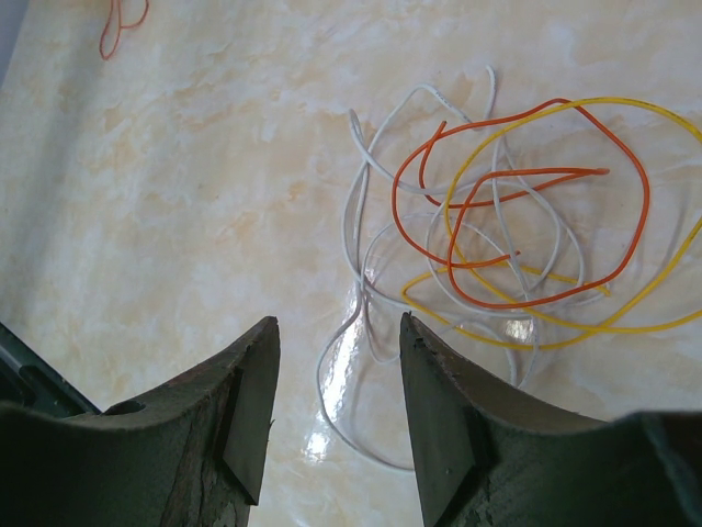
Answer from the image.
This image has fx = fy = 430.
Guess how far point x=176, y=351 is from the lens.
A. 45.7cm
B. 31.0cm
B. 31.0cm
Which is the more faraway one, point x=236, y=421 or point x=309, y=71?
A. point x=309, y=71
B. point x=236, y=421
A. point x=309, y=71
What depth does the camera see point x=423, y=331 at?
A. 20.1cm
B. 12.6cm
B. 12.6cm
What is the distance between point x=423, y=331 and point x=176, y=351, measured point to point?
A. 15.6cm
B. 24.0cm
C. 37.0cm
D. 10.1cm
B. 24.0cm
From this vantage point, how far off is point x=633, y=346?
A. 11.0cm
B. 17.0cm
B. 17.0cm
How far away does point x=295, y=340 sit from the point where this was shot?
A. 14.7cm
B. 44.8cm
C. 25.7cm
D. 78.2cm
C. 25.7cm
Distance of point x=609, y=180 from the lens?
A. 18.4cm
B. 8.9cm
A. 18.4cm
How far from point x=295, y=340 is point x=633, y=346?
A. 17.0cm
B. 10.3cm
A. 17.0cm
